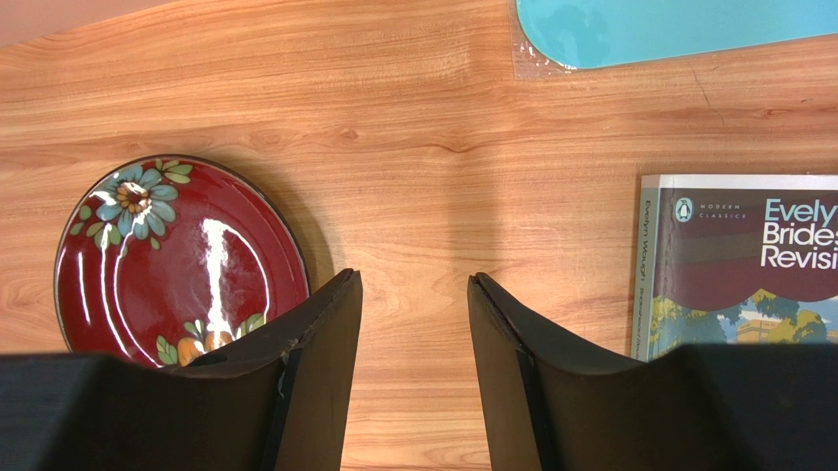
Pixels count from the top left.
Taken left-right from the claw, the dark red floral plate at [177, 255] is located 13.5 cm left.
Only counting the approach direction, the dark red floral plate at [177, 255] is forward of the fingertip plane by 6.2 cm.
